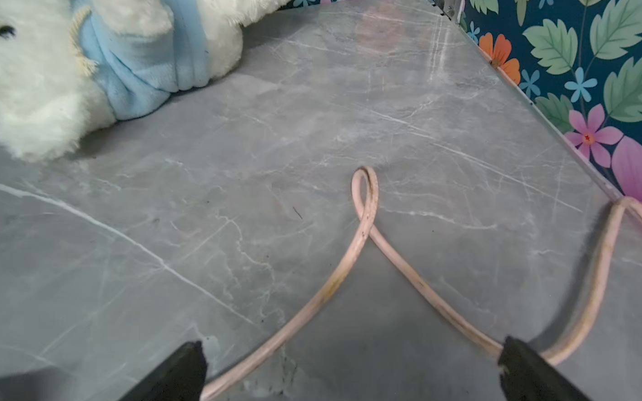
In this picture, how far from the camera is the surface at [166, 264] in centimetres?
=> Around 21.7 cm
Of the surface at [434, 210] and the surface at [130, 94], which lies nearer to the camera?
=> The surface at [434, 210]
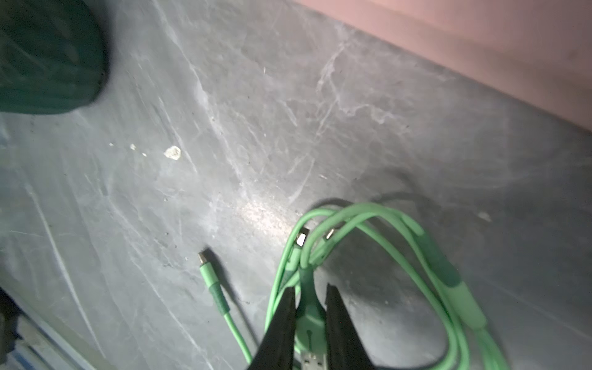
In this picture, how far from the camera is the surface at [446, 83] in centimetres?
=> Around 8.9 cm
